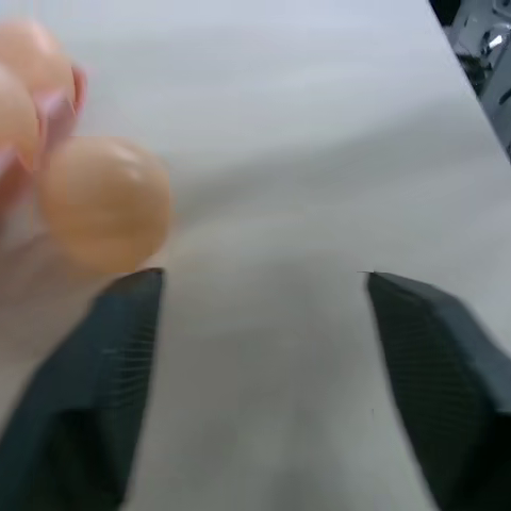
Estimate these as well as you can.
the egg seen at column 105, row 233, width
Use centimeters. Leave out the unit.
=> 3.4
